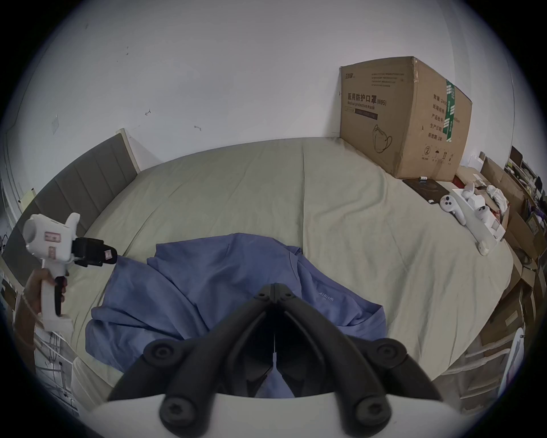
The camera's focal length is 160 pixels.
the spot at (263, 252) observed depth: 12 inches
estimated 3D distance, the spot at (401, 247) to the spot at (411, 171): 18 inches
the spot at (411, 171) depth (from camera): 19 inches
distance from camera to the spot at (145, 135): 31 inches
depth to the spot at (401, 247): 11 inches
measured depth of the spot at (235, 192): 19 inches
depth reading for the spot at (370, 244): 12 inches
